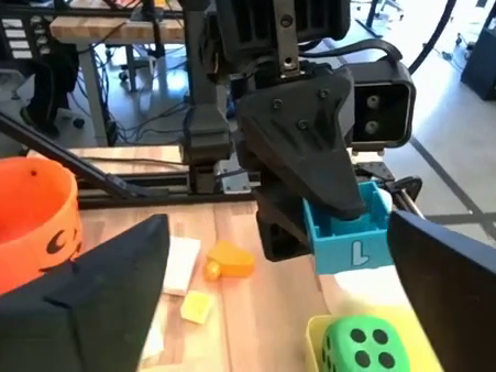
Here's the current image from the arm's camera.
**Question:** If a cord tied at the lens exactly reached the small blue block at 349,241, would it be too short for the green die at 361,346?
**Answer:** yes

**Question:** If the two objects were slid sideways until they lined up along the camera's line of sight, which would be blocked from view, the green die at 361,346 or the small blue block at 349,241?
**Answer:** the green die

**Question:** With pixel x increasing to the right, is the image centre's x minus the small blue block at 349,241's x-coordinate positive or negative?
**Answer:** negative

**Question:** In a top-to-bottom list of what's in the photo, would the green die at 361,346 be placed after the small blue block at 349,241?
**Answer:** yes

